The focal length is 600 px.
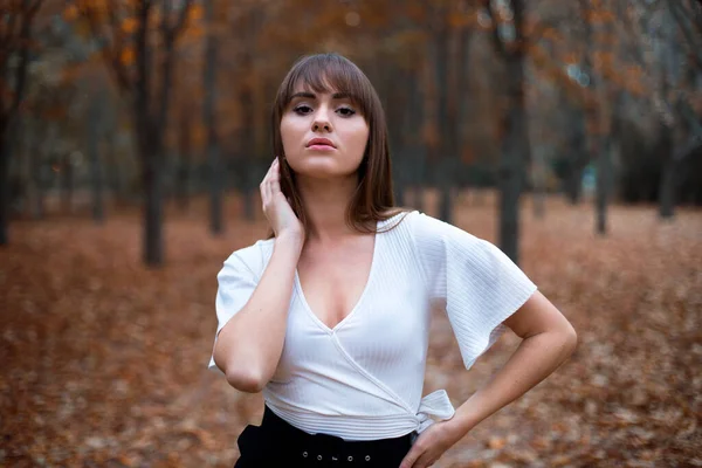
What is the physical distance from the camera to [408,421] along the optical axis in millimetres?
1662

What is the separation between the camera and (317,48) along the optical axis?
16.0 metres

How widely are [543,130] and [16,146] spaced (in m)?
26.7

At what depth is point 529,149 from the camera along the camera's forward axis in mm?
24750

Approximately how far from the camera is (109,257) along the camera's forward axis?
41.5 feet

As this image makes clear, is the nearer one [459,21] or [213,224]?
[459,21]

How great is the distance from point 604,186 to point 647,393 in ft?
41.4

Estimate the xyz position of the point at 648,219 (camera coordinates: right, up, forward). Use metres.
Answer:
(10.49, 0.52, 21.03)

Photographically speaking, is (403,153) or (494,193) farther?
(494,193)

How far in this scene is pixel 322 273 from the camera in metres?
1.76

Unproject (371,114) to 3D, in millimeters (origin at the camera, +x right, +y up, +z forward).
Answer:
(62, 363, 1805)

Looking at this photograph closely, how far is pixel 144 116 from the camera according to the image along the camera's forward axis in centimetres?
1091

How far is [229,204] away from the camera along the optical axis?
31.7m

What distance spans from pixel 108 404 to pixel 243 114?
1725 cm

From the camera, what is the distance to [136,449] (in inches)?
177

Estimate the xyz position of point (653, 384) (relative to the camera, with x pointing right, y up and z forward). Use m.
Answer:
(2.59, -1.29, 5.11)

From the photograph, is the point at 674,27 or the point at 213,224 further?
the point at 213,224

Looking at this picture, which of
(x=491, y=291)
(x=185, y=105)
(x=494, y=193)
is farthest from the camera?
(x=494, y=193)

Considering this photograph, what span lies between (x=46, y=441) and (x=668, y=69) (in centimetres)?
877

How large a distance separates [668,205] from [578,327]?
50.5 ft

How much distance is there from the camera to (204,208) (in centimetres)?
2981

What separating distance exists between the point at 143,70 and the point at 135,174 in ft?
85.6

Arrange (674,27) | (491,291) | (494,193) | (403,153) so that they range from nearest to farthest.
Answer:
(491,291) → (674,27) → (403,153) → (494,193)
